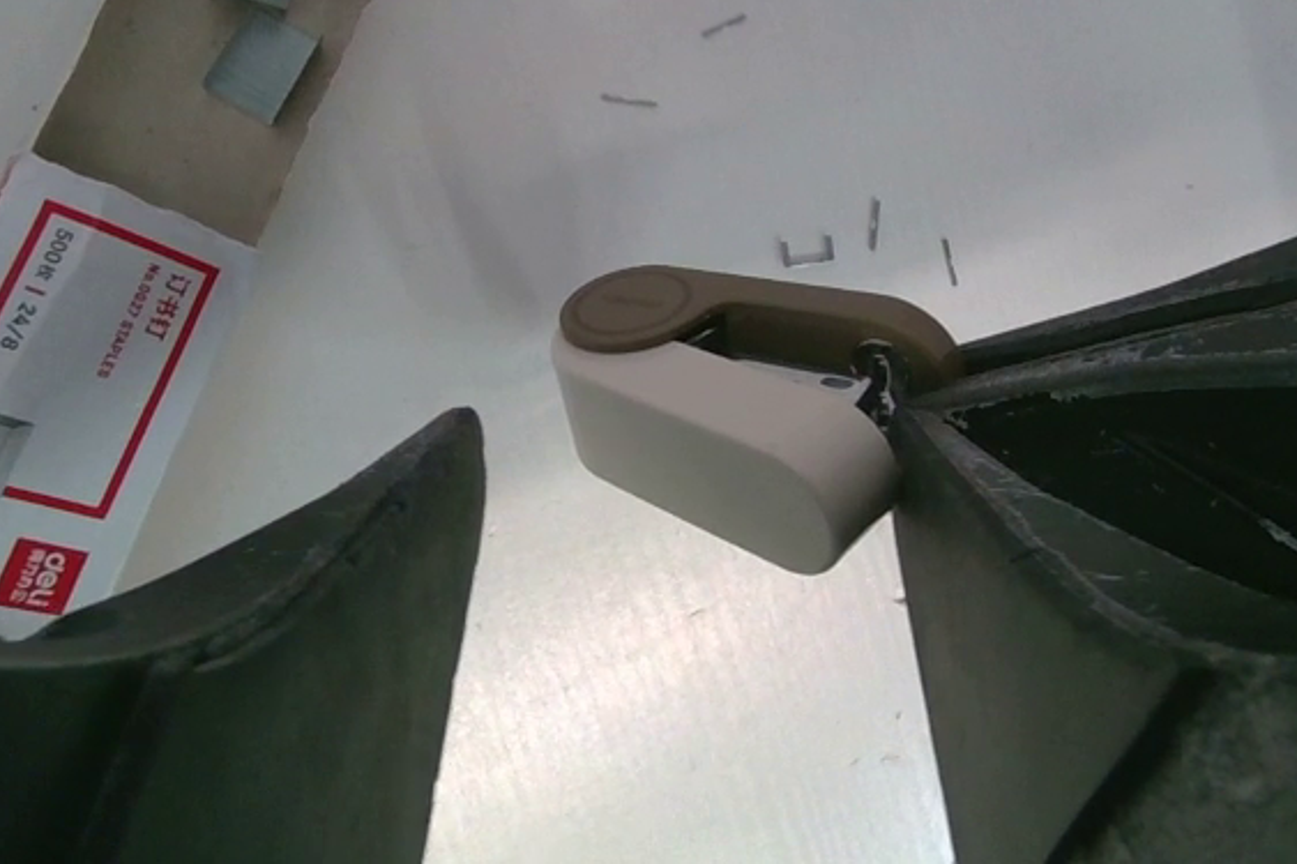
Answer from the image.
Operator: Would you mind estimating how wide the stapler at pixel (x=736, y=379) is, in centimetres?
Robot: 4.1 cm or so.
